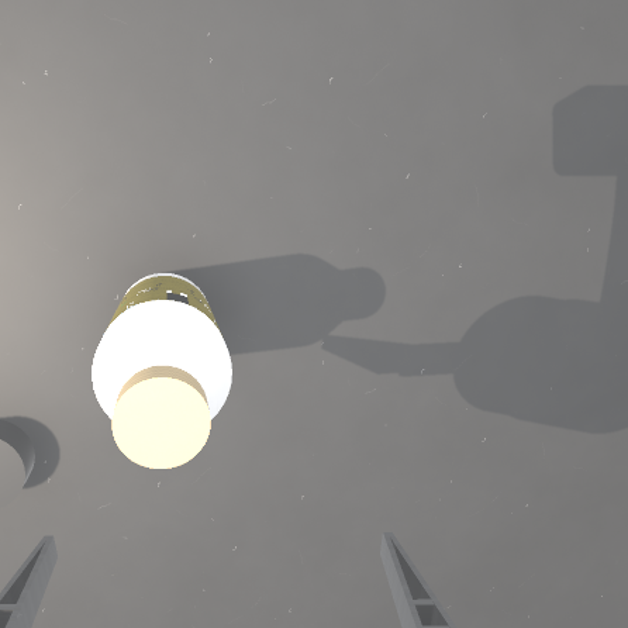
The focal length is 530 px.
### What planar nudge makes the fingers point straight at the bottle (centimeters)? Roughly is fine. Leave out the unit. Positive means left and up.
2, 3

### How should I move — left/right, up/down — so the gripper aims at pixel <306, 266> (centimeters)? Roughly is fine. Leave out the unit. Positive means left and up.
-5, 2

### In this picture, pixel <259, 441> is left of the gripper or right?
right

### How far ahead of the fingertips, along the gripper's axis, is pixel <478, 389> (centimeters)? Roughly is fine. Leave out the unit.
20

